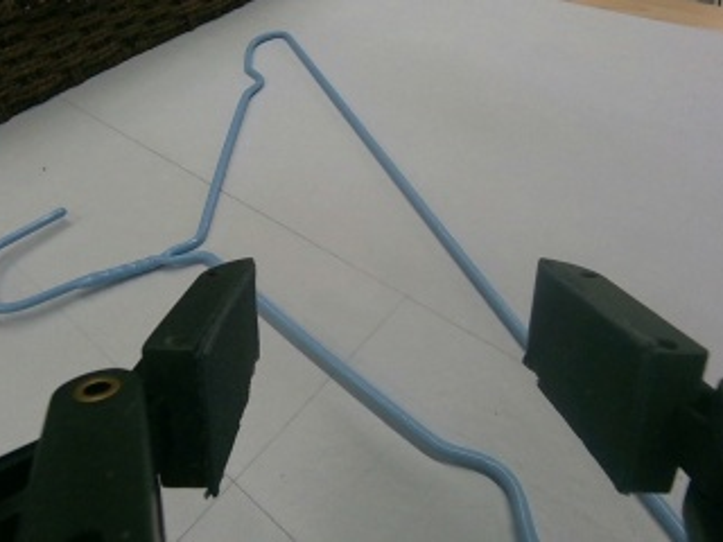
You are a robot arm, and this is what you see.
the spot at column 84, row 285 range from camera = 20.9 cm
measured depth of the spot at column 475, row 369 = 17.6 cm
the spot at column 23, row 267 z-depth = 22.0 cm
camera-to-spot at column 240, row 452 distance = 16.0 cm
less depth (the spot at column 98, row 344 vs the spot at column 181, row 430) = the spot at column 181, row 430
